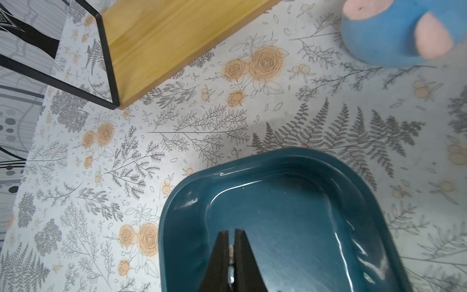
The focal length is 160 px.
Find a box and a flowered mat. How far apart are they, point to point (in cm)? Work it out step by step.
Box: at (176, 202), depth ~ 15.1 cm
Flowered mat: at (176, 126), depth ~ 23.7 cm
Offset across the image ~ 8.0 cm
Depth offset = 23.7 - 15.1 = 8.6 cm
Distance = sqrt(offset across the image**2 + depth offset**2) = sqrt(8.0**2 + 8.6**2) = 11.7 cm
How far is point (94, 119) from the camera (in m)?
0.297
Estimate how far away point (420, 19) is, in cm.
11.1
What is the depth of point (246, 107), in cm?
20.7
